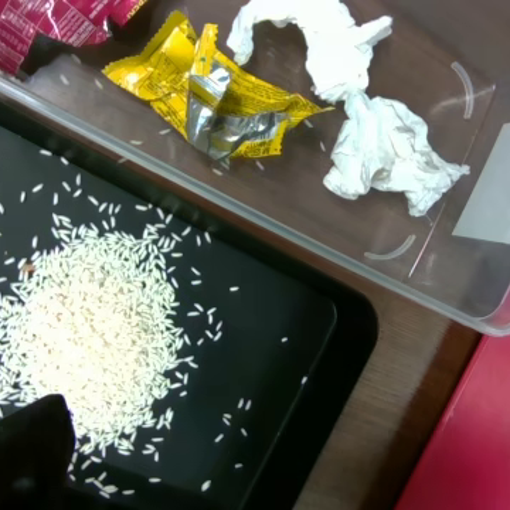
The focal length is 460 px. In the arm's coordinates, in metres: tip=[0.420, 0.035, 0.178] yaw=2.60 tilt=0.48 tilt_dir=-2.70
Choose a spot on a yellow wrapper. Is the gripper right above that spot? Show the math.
Yellow wrapper: at (150, 72)
Spot straight below the gripper: (209, 295)
Error right in the image ~ -0.033 m
Error up in the image ~ 0.123 m
Image right, in the arm's axes = (cos(yaw), sin(yaw)) = (cos(2.60), sin(2.60)) = (-0.857, 0.516)
Image up, in the arm's axes = (-sin(yaw), cos(yaw)) = (-0.516, -0.857)
Move = error right * image right + error up * image up = -0.033 * (-0.857, 0.516) + 0.123 * (-0.516, -0.857) = (-0.035, -0.122) m
Target = tip + move = (0.420, 0.035) + (-0.035, -0.122) = (0.385, -0.087) m
Distance to move = sqrt((-0.035)**2 + (-0.122)**2) = 0.127 m
Lined up (within 0.02 m)? 0.127 >= 0.02, so no
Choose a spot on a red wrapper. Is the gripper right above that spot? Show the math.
Red wrapper: at (3, 23)
Spot straight below the gripper: (209, 295)
Error right in the image ~ -0.098 m
Error up in the image ~ 0.135 m
Image right, in the arm's axes = (cos(yaw), sin(yaw)) = (cos(2.60), sin(2.60)) = (-0.857, 0.516)
Image up, in the arm's axes = (-sin(yaw), cos(yaw)) = (-0.516, -0.857)
Move = error right * image right + error up * image up = -0.098 * (-0.857, 0.516) + 0.135 * (-0.516, -0.857) = (0.014, -0.166) m
Target = tip + move = (0.420, 0.035) + (0.014, -0.166) = (0.434, -0.131) m
Distance to move = sqrt(0.014**2 + (-0.166)**2) = 0.167 m
Lined up (within 0.02 m)? 0.167 >= 0.02, so no
